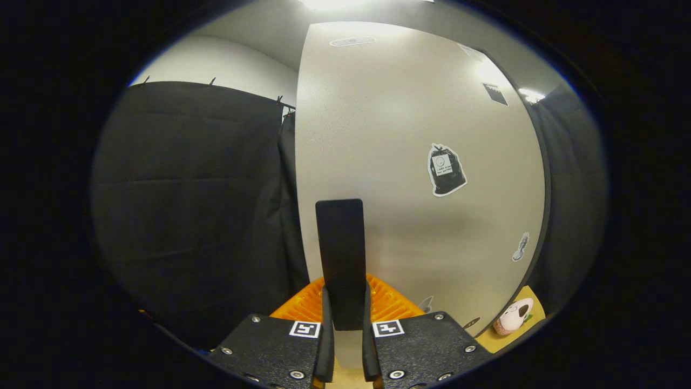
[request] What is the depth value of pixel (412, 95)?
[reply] Close to 15.5 centimetres.
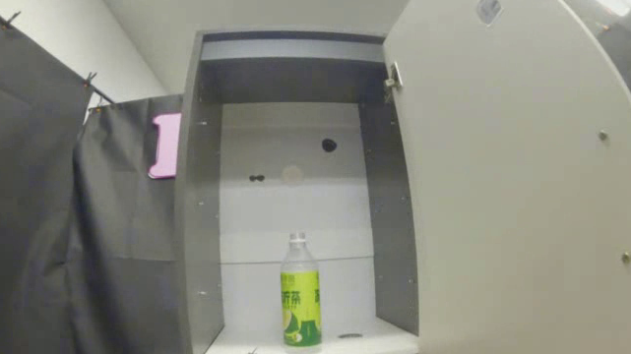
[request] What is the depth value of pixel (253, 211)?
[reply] Close to 71.2 centimetres.
